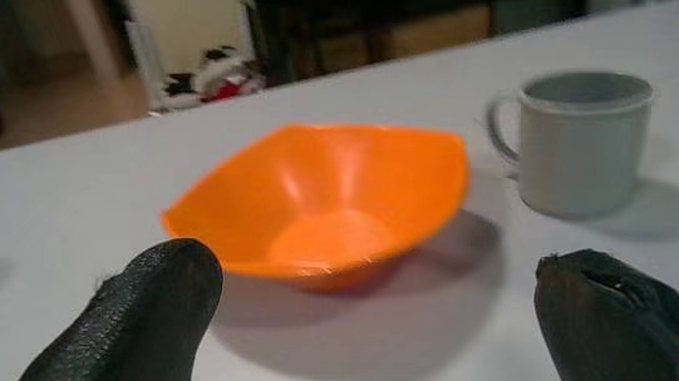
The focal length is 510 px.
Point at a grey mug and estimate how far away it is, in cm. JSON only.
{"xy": [580, 138], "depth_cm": 31.8}
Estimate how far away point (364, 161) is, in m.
0.392
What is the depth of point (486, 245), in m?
0.340
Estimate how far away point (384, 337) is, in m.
0.286
